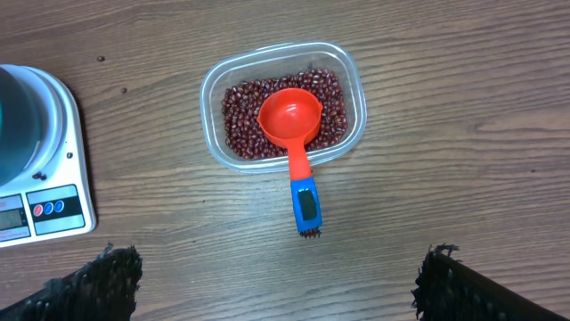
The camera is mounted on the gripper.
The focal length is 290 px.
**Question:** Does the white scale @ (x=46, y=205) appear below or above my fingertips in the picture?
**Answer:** Above

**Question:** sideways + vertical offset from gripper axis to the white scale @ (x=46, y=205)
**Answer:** Left 294 mm, then down 129 mm

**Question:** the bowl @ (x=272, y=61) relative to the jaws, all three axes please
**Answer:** Left 12 mm, then up 39 mm, then forward 235 mm

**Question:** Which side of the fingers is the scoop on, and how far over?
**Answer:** Right 8 mm

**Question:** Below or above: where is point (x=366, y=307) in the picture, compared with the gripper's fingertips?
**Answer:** Below

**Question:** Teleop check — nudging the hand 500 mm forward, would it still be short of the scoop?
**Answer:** No

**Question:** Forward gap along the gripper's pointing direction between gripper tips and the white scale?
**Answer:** About 225 mm

